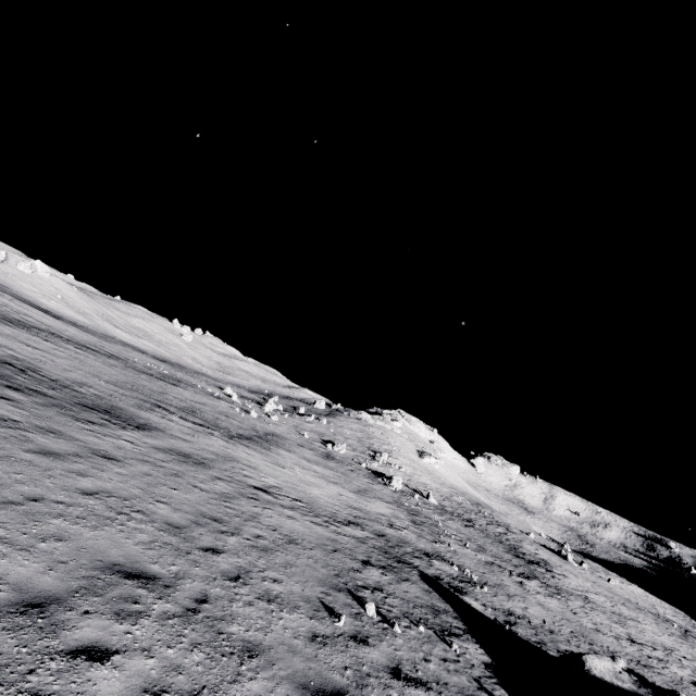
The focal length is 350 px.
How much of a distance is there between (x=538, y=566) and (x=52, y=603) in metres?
40.9

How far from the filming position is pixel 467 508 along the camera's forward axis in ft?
178

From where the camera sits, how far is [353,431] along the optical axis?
7744cm

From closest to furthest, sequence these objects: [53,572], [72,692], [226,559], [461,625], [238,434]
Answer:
[72,692], [53,572], [226,559], [461,625], [238,434]

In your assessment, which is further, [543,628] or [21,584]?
[543,628]

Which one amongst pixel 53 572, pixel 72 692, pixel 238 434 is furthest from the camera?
pixel 238 434

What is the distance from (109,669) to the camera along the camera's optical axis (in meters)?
4.61

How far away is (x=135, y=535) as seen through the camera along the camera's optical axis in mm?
7781

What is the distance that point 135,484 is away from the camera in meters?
10.2

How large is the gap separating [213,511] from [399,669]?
664 centimetres

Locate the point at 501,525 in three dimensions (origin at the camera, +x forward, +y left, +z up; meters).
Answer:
(53.56, -23.68, -27.37)

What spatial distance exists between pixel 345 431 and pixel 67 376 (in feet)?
194

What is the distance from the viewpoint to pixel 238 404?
160 ft

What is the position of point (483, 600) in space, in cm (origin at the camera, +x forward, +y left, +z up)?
(1691, -658, -1228)

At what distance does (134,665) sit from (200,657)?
104cm

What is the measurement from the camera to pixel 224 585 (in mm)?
7613

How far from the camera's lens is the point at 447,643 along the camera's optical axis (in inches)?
404

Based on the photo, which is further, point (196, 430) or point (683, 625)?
point (683, 625)

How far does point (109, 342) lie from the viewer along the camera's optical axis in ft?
160

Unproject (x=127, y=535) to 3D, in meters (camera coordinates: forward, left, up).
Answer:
(7.64, 4.84, -4.12)

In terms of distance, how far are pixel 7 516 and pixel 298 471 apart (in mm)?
19185

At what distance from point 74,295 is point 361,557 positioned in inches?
3274

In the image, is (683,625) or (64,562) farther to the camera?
(683,625)
